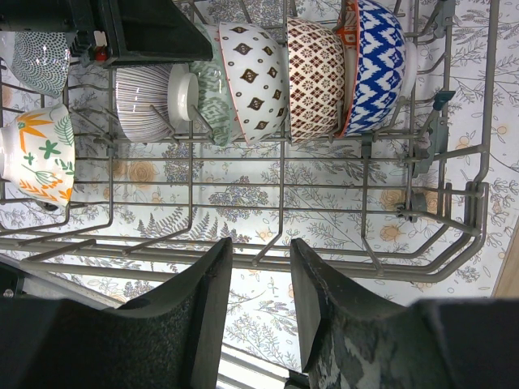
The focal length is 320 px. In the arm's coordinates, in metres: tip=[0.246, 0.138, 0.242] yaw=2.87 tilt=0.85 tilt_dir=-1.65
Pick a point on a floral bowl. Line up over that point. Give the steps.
Floral bowl: pixel (36, 143)
Where the gripper would land: (307, 206)
Offset right in the picture ≈ -0.261 m
Offset up in the picture ≈ 0.069 m
Picture right, in the arm's axes = (cos(yaw), sin(yaw)) = (cos(2.87), sin(2.87)) = (-0.963, 0.268)
Picture up, in the arm's axes = (-sin(yaw), cos(yaw)) = (-0.268, -0.963)
Move = offset right · picture right + offset up · picture up = -0.261 · (-0.963, 0.268) + 0.069 · (-0.268, -0.963) = (0.233, -0.136) m
Target = tip + move = (0.246, 0.138) + (0.233, -0.136) = (0.479, 0.002) m
Length of the move = √(0.233² + (-0.136)²) = 0.270 m
Lined up already (within 0.02 m)? 0.270 ≥ 0.02, so no
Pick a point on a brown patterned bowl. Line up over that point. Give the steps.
Brown patterned bowl: pixel (316, 54)
Where the gripper would land: (307, 206)
Offset right in the picture ≈ 0.019 m
Offset up in the picture ≈ 0.127 m
Picture right, in the arm's axes = (cos(yaw), sin(yaw)) = (cos(2.87), sin(2.87)) = (-0.963, 0.268)
Picture up, in the arm's axes = (-sin(yaw), cos(yaw)) = (-0.268, -0.963)
Move = offset right · picture right + offset up · picture up = 0.019 · (-0.963, 0.268) + 0.127 · (-0.268, -0.963) = (-0.052, -0.117) m
Target = tip + move = (0.246, 0.138) + (-0.052, -0.117) = (0.194, 0.021) m
Length of the move = √((-0.052)² + (-0.117)²) = 0.128 m
Lined up already (within 0.02 m)? 0.128 ≥ 0.02, so no
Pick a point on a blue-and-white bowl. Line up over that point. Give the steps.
Blue-and-white bowl: pixel (381, 42)
Where the gripper would land: (307, 206)
Offset right in the picture ≈ 0.066 m
Offset up in the picture ≈ 0.126 m
Picture right, in the arm's axes = (cos(yaw), sin(yaw)) = (cos(2.87), sin(2.87)) = (-0.963, 0.268)
Picture up, in the arm's axes = (-sin(yaw), cos(yaw)) = (-0.268, -0.963)
Move = offset right · picture right + offset up · picture up = 0.066 · (-0.963, 0.268) + 0.126 · (-0.268, -0.963) = (-0.097, -0.104) m
Target = tip + move = (0.246, 0.138) + (-0.097, -0.104) = (0.149, 0.034) m
Length of the move = √((-0.097)² + (-0.104)²) = 0.142 m
Lined up already (within 0.02 m)? 0.142 ≥ 0.02, so no
